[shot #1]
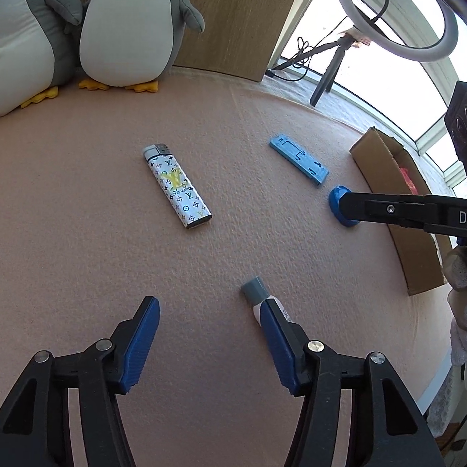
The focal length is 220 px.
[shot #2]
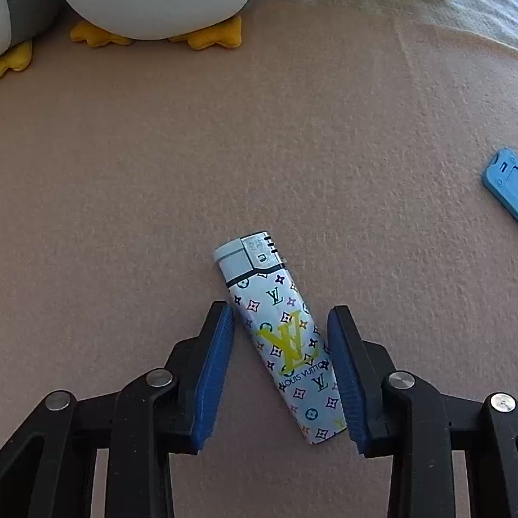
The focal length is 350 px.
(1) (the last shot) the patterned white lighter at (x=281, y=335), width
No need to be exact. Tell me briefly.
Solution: The patterned white lighter at (x=281, y=335) measures 2 centimeters across.
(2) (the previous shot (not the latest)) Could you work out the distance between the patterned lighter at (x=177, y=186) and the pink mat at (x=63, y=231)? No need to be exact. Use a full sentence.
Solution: The segment joining the patterned lighter at (x=177, y=186) and the pink mat at (x=63, y=231) has a length of 9 centimeters.
